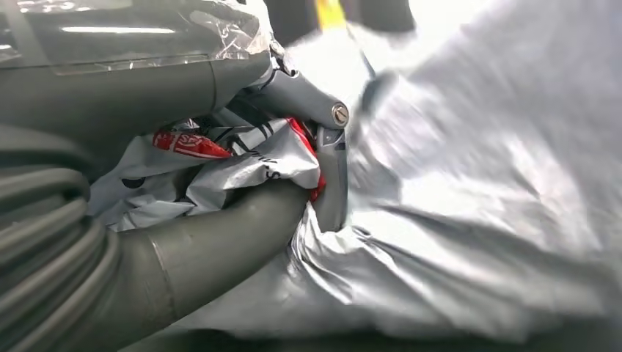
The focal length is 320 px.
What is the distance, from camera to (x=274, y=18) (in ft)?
1.027

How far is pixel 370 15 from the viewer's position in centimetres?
28.1
